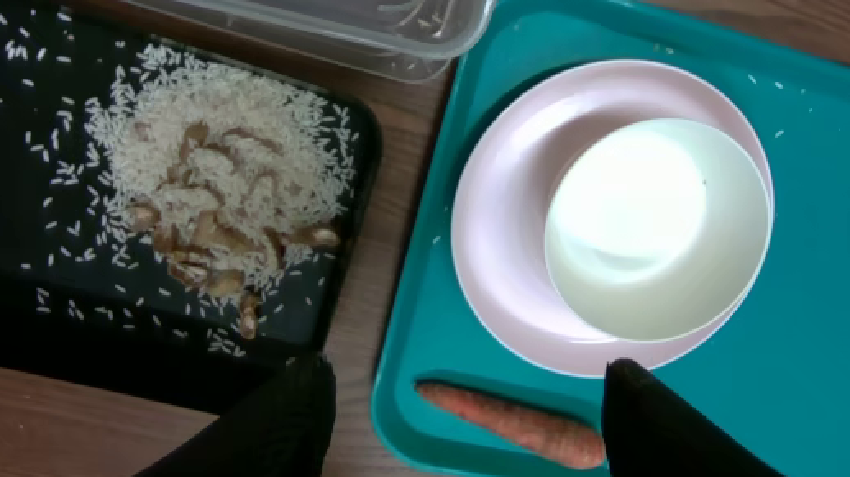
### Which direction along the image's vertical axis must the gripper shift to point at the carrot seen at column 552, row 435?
down

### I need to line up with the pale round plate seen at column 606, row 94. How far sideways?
right 0.074 metres

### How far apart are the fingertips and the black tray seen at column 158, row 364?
about 0.294 metres

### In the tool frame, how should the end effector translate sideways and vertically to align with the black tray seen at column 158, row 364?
left 0.185 metres, down 0.158 metres

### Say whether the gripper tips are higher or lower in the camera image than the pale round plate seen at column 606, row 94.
lower

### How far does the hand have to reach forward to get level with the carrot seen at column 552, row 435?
about 0.156 metres

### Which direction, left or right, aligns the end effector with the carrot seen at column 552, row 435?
right

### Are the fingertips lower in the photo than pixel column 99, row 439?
no

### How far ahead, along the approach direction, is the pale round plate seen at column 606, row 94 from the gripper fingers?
about 0.215 metres

